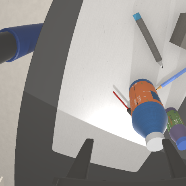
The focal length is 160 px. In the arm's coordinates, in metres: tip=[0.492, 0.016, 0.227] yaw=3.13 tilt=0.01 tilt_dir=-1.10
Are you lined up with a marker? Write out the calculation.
Marker: pixel (148, 38)
Spot straight below the gripper: (123, 65)
Offset right in the picture ≈ 0.051 m
Offset up in the picture ≈ 0.067 m
Picture right, in the arm's axes = (cos(yaw), sin(yaw)) = (cos(3.13), sin(3.13)) = (-1.000, 0.012)
Picture up, in the arm's axes = (-sin(yaw), cos(yaw)) = (-0.012, -1.000)
Move = offset right × picture right + offset up × picture up = 0.051 × (-1.000, 0.012) + 0.067 × (-0.012, -1.000) = (-0.052, -0.066) m
Target = tip + move = (0.492, 0.016) + (-0.052, -0.066) = (0.440, -0.050) m
Length of the move = √((-0.052)² + (-0.066)²) = 0.084 m
Lined up (within 0.02 m)? 0.084 ≥ 0.02, so no
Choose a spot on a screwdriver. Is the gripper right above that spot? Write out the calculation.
Screwdriver: pixel (128, 108)
Spot straight below the gripper: (123, 65)
Offset right in the picture ≈ 0.015 m
Offset up in the picture ≈ -0.111 m
Picture right, in the arm's axes = (cos(yaw), sin(yaw)) = (cos(3.13), sin(3.13)) = (-1.000, 0.012)
Picture up, in the arm's axes = (-sin(yaw), cos(yaw)) = (-0.012, -1.000)
Move = offset right × picture right + offset up × picture up = 0.015 × (-1.000, 0.012) + (-0.111) × (-0.012, -1.000) = (-0.014, 0.111) m
Target = tip + move = (0.492, 0.016) + (-0.014, 0.111) = (0.478, 0.127) m
Length of the move = √((-0.014)² + 0.111²) = 0.112 m
Lined up (within 0.02 m)? 0.112 ≥ 0.02, so no
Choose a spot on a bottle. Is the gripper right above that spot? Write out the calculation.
Bottle: pixel (147, 113)
Spot straight below the gripper: (123, 65)
Offset right in the picture ≈ 0.038 m
Offset up in the picture ≈ -0.039 m
Picture right, in the arm's axes = (cos(yaw), sin(yaw)) = (cos(3.13), sin(3.13)) = (-1.000, 0.012)
Picture up, in the arm's axes = (-sin(yaw), cos(yaw)) = (-0.012, -1.000)
Move = offset right × picture right + offset up × picture up = 0.038 × (-1.000, 0.012) + (-0.039) × (-0.012, -1.000) = (-0.038, 0.039) m
Target = tip + move = (0.492, 0.016) + (-0.038, 0.039) = (0.454, 0.055) m
Length of the move = √((-0.038)² + 0.039²) = 0.054 m
Lined up (within 0.02 m)? 0.054 ≥ 0.02, so no
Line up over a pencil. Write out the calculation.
Pencil: pixel (175, 76)
Spot straight below the gripper: (123, 65)
Offset right in the picture ≈ 0.126 m
Offset up in the picture ≈ -0.021 m
Picture right, in the arm's axes = (cos(yaw), sin(yaw)) = (cos(3.13), sin(3.13)) = (-1.000, 0.012)
Picture up, in the arm's axes = (-sin(yaw), cos(yaw)) = (-0.012, -1.000)
Move = offset right × picture right + offset up × picture up = 0.126 × (-1.000, 0.012) + (-0.021) × (-0.012, -1.000) = (-0.126, 0.023) m
Target = tip + move = (0.492, 0.016) + (-0.126, 0.023) = (0.366, 0.039) m
Length of the move = √((-0.126)² + 0.023²) = 0.128 m
Lined up before moving (within 0.02 m)? 0.128 ≥ 0.02, so no
